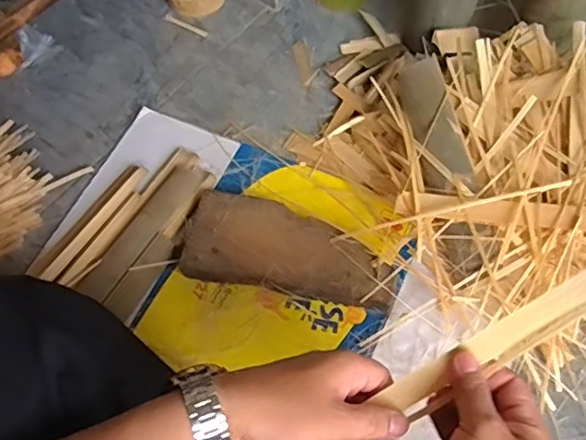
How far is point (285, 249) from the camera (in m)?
0.64
